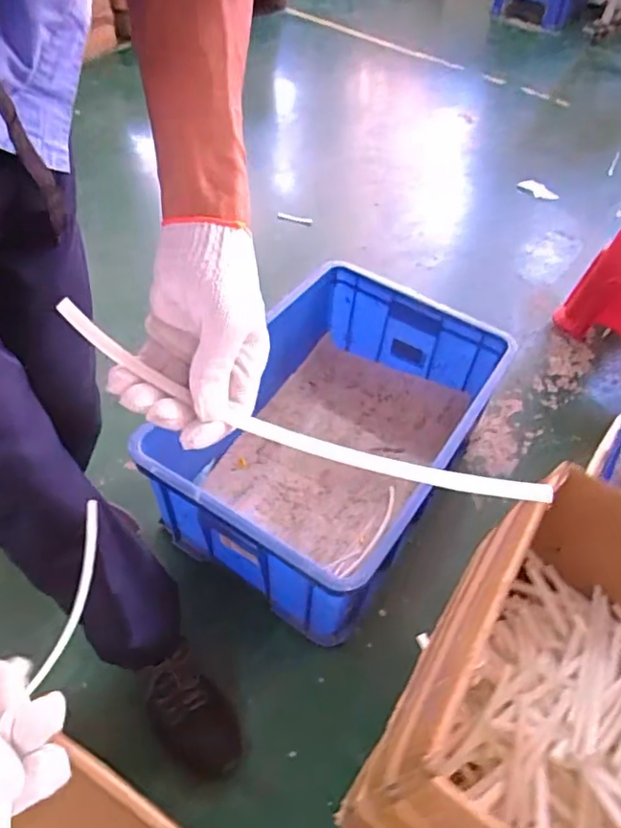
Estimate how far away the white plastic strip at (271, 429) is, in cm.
39.7
